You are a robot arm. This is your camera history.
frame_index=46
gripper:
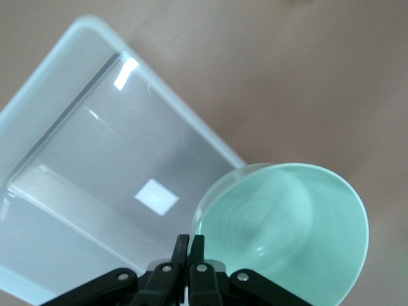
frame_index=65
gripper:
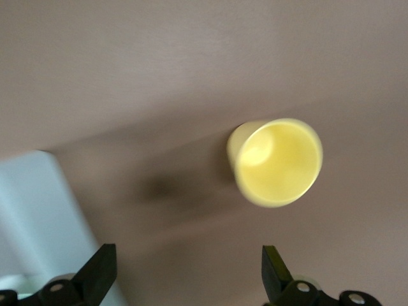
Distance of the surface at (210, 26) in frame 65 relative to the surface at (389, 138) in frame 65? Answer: 261 millimeters
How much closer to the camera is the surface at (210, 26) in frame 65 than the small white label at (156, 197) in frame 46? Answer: 81 millimeters
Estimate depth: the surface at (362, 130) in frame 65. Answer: 302 millimeters
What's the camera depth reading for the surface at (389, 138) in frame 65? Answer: 311 millimeters
